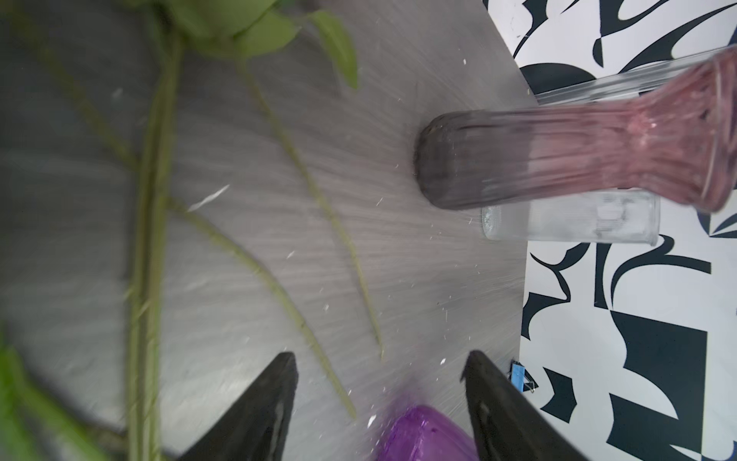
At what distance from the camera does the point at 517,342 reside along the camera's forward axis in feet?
1.990

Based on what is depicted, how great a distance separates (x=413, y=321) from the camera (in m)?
0.297

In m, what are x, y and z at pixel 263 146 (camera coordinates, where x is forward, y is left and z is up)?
(0.165, 0.072, 0.046)

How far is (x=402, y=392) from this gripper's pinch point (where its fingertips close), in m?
0.234

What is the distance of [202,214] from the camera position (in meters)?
0.142

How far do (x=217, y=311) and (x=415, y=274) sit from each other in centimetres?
20.0

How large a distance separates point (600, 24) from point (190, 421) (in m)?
0.739

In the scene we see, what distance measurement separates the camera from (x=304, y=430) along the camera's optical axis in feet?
0.645

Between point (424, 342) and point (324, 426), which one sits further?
point (424, 342)

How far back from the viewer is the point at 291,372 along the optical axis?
93 millimetres

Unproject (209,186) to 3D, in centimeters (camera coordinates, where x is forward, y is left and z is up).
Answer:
(14.4, 9.4, 1.9)

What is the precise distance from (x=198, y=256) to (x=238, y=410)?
102 millimetres

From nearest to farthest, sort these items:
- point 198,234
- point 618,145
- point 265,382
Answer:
1. point 265,382
2. point 198,234
3. point 618,145

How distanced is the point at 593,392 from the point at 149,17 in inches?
34.61

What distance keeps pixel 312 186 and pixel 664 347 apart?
74.8 cm

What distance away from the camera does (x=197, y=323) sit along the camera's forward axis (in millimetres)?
143

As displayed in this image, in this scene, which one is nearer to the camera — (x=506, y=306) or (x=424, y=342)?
(x=424, y=342)

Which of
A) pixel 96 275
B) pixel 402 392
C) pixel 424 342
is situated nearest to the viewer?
pixel 96 275

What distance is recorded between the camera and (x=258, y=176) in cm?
16.3

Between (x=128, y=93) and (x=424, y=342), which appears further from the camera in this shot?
(x=424, y=342)

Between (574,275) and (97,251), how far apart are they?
79.6 cm

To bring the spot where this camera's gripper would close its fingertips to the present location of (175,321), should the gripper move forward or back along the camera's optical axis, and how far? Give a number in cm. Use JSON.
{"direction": "forward", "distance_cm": 4.1}

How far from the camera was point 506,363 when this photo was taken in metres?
0.554

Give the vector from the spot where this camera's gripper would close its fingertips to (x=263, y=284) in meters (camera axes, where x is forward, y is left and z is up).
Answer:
(0.074, 0.074, 0.012)

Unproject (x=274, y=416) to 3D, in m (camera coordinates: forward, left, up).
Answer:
(0.079, 0.031, -0.056)

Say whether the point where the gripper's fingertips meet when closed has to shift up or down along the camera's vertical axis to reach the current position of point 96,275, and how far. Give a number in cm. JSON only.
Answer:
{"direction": "up", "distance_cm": 2.8}

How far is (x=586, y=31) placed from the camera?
1.562 feet
